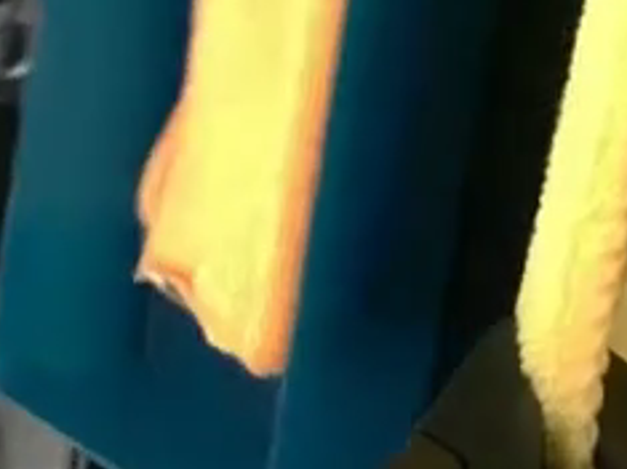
If I'm looking through this camera, how far away is pixel (585, 299) (inches)? Just the number.
=> 3.1
If I'm looking through this camera, how far away is pixel (348, 49) (inches)? Just the number.
=> 9.1
If I'm looking through this camera, how far away is pixel (489, 147) (inches)? Just the number.
=> 10.7
